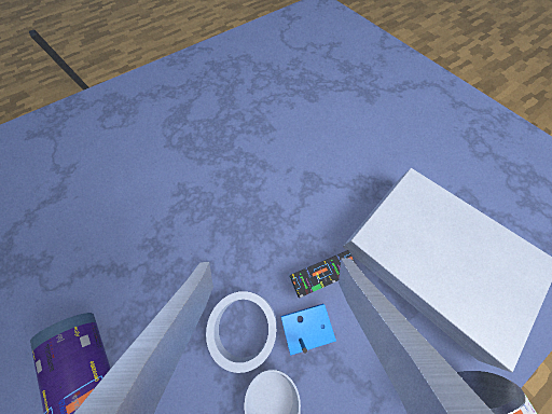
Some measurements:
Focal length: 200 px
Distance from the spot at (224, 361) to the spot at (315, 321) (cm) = 13
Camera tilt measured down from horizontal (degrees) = 67
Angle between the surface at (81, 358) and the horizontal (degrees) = 54
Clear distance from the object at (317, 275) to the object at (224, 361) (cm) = 4
